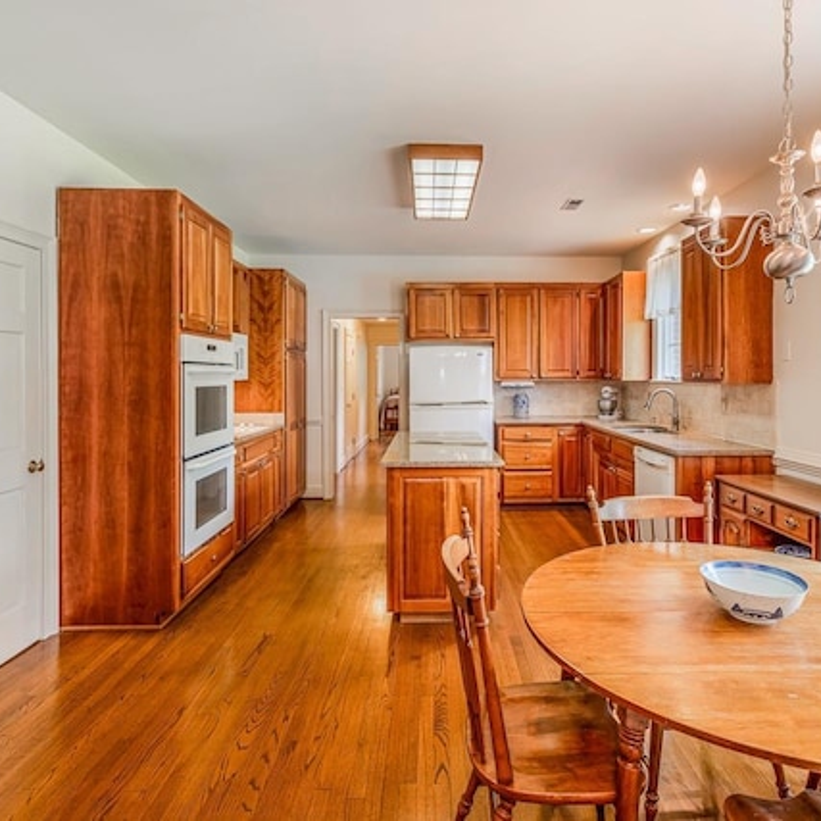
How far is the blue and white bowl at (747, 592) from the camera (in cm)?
149.4
